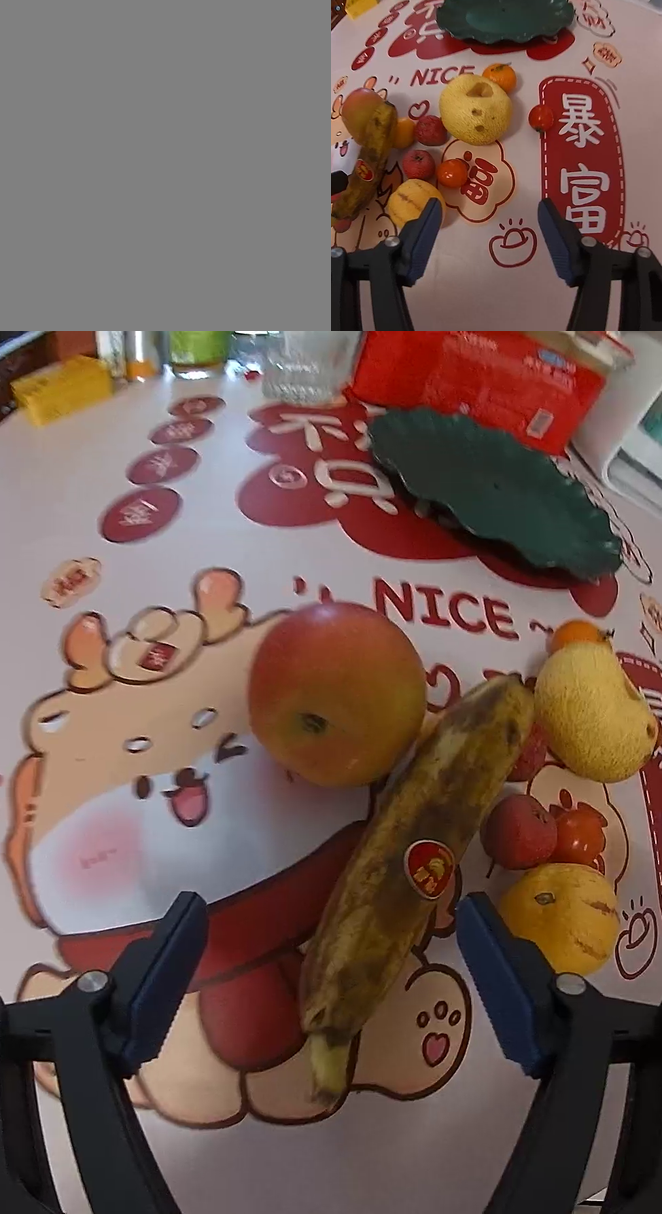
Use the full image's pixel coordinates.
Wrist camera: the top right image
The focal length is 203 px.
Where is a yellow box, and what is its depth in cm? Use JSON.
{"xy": [361, 0], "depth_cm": 38.5}
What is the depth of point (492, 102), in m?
0.17
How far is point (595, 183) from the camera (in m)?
0.18
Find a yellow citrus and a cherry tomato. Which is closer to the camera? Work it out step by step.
Yellow citrus: at (412, 202), depth: about 14.7 cm
Cherry tomato: at (541, 118), depth: about 19.5 cm
Depths: 14.7 < 19.5
Answer: yellow citrus
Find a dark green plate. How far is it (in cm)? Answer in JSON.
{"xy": [506, 7], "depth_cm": 30.1}
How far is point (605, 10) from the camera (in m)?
0.30
